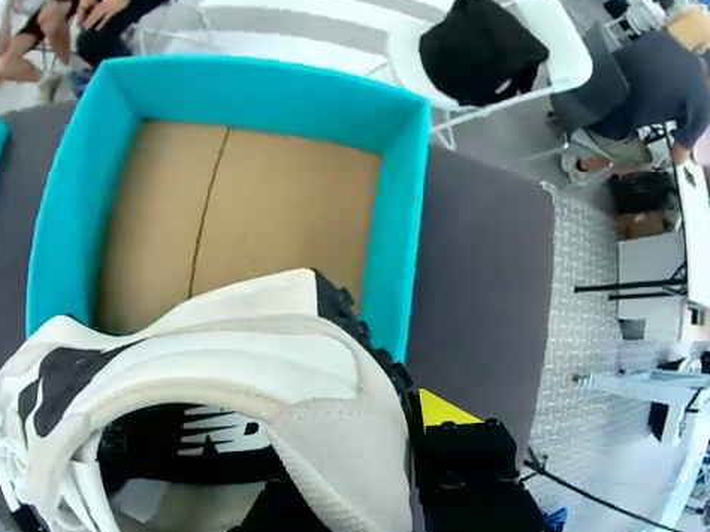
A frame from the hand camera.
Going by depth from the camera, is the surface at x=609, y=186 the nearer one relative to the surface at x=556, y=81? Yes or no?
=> No.
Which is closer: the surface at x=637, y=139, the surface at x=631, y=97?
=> The surface at x=631, y=97.
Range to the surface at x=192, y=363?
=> 7.3 centimeters.
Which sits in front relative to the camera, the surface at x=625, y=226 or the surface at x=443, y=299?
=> The surface at x=443, y=299.
